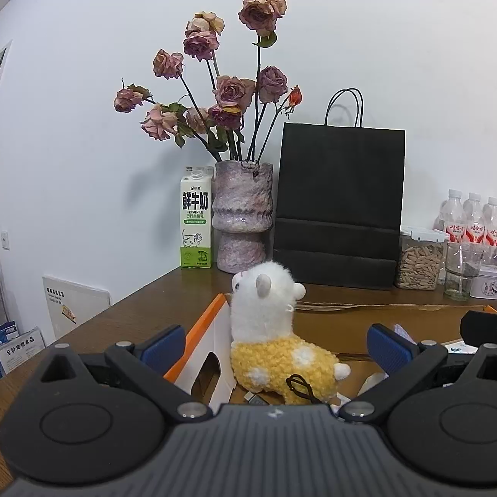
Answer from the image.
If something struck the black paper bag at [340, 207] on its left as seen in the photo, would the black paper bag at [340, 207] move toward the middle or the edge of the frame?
the edge
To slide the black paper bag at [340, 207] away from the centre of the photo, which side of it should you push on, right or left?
left
